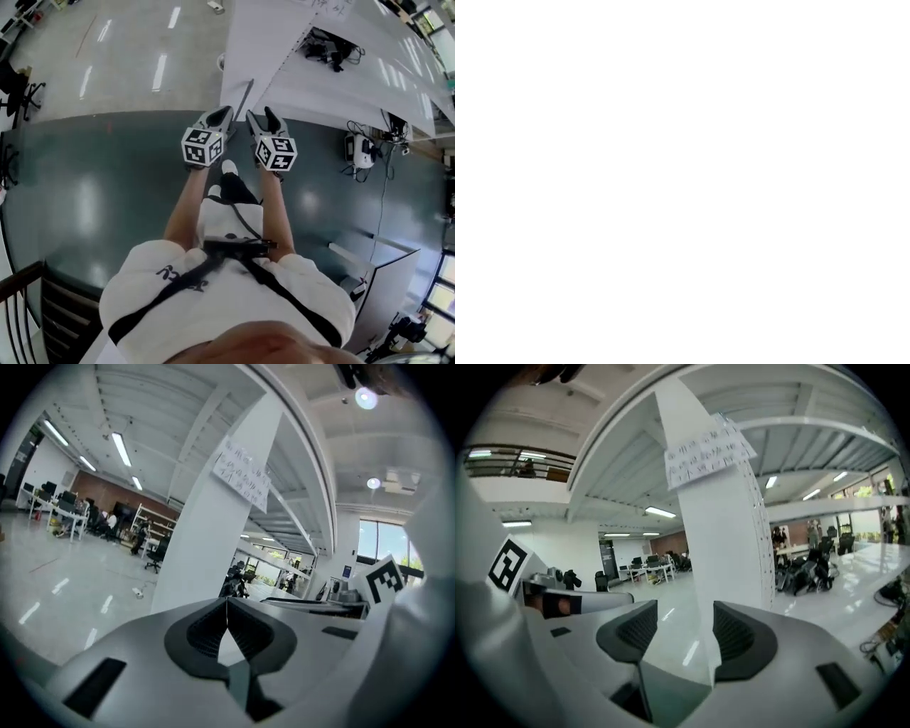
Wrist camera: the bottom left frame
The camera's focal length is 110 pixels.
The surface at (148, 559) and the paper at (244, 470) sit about 14.4 ft from each other.
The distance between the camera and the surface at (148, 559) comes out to 11.6 ft.
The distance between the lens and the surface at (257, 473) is 1.3 ft.
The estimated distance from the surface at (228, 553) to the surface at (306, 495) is 6.5 ft.
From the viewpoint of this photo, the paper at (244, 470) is 1.2 ft away.
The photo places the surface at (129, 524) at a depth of 12.5 ft.
